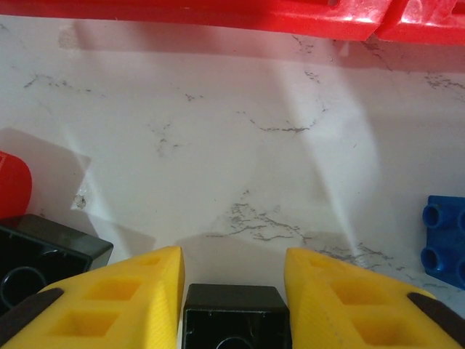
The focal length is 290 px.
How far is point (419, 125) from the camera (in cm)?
11.4
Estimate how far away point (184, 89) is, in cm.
10.8
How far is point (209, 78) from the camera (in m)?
0.109
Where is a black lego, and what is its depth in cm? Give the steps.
Position in the image: (232, 316)
Endpoints: (183, 316), (288, 316)
Size in the image = 288 − 183 = 105 px
Physical size ≈ 3.2 cm
Distance from the camera = focal length × physical size ÷ size in the image = 290 × 3.2 ÷ 105 = 8.8 cm
